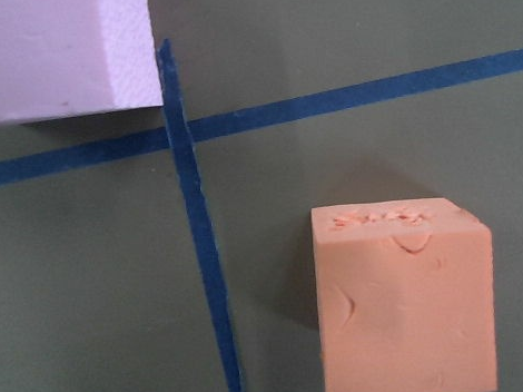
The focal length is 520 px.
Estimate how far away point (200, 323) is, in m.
0.233
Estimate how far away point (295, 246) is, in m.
0.234
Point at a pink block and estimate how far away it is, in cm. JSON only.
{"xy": [51, 25], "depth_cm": 16.2}
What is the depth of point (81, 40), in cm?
16.3
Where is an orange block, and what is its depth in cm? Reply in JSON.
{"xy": [407, 310], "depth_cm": 17.8}
